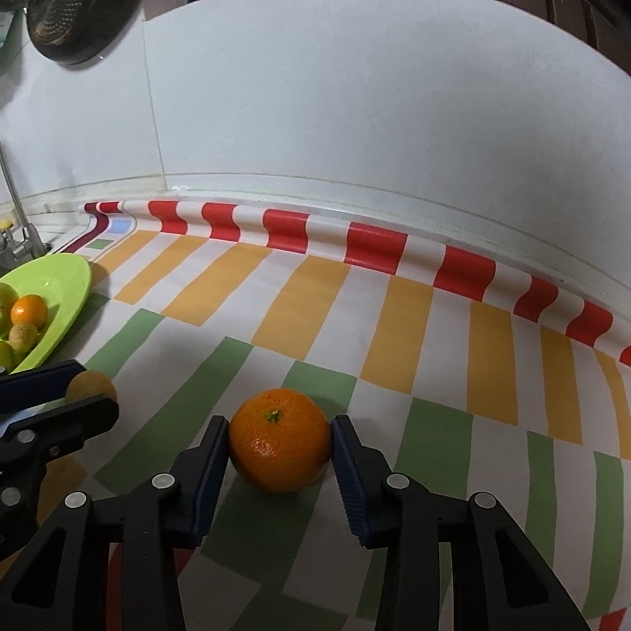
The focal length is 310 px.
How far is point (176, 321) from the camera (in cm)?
20.1
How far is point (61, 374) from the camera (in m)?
0.121
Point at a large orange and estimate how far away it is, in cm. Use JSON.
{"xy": [280, 446], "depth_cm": 10.1}
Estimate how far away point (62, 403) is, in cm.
13.8
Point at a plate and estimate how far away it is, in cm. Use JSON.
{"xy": [69, 277], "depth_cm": 23.3}
